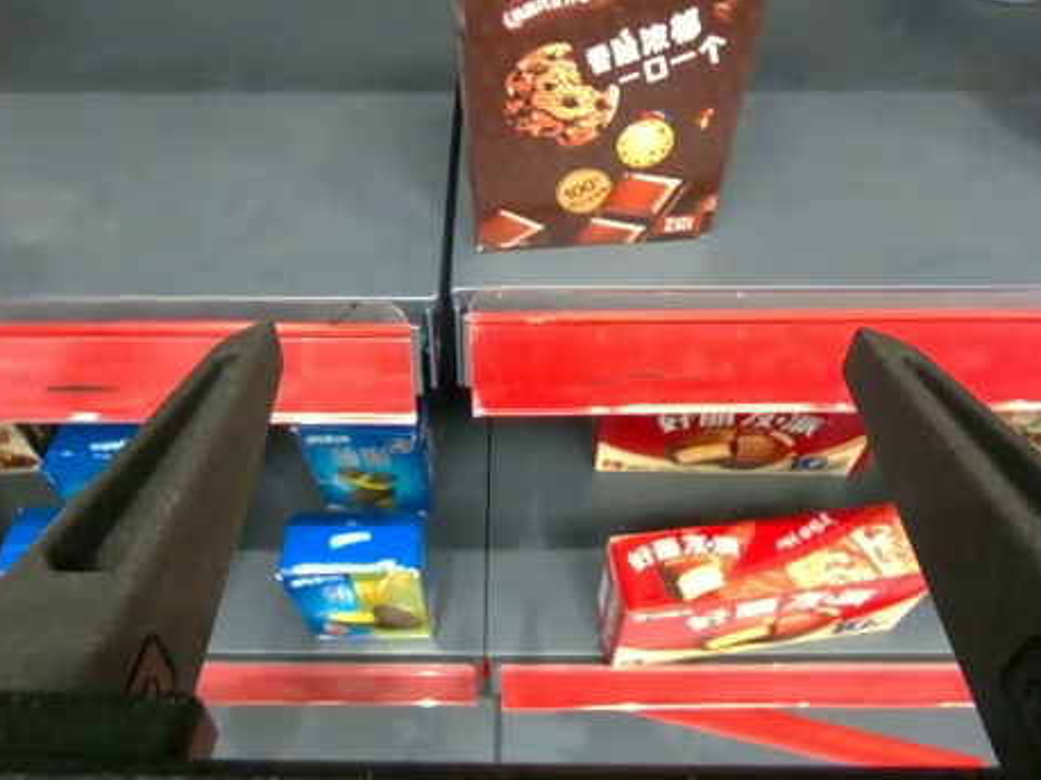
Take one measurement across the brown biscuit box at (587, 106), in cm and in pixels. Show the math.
Physical size ≈ 9.7 cm
Edge pixels: (466, 106), (740, 106)
Size in the image = 740 − 466 = 274 px
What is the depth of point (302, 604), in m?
0.554
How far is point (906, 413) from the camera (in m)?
0.106
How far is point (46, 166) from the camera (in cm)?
32.7
